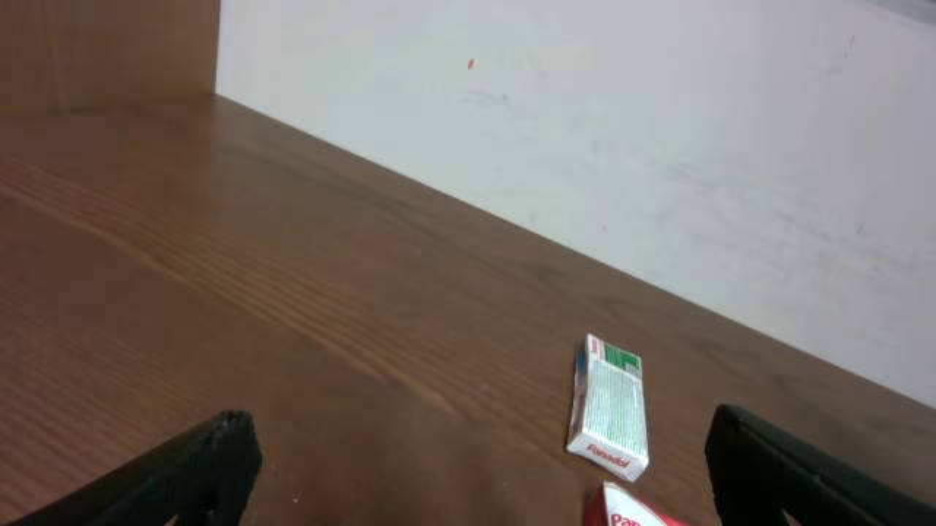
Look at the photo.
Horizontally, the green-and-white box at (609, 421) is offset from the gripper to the right.
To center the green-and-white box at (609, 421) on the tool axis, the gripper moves 3.7 inches to the right and 6.6 inches down.
